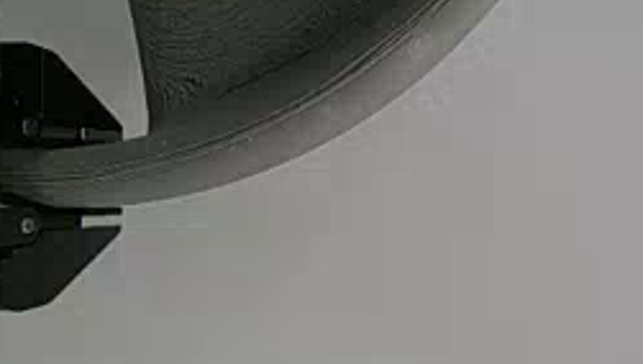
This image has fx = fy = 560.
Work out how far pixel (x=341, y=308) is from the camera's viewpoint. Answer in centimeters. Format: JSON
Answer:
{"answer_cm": 26.3}
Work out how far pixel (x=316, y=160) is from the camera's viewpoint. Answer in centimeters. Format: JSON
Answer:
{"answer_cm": 26.0}
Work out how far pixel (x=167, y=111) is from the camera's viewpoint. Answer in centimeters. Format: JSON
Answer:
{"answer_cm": 14.5}
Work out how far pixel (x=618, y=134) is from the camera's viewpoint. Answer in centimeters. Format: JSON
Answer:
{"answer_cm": 24.2}
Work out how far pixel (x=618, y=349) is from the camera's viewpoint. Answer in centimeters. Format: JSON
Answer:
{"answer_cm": 24.9}
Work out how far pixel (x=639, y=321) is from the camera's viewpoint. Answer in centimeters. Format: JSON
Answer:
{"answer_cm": 24.7}
